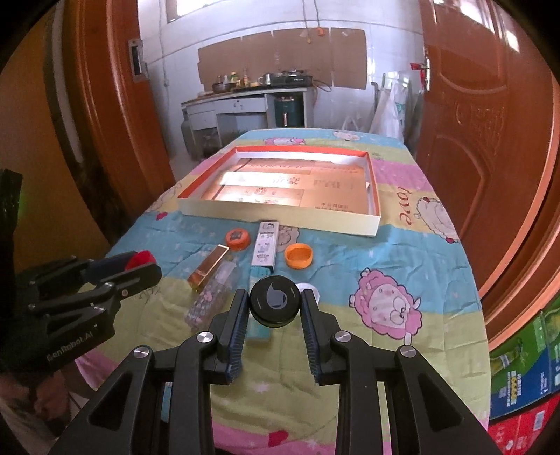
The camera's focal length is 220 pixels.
Is point [342, 225] more distant from the camera than 20 in?
No.
Is point [344, 125] more distant from the camera than 100 in?
No.
Is point [305, 98] more distant from the camera than 30 in?
Yes.
Is point [320, 258] more distant from the camera than 4 in?
Yes.
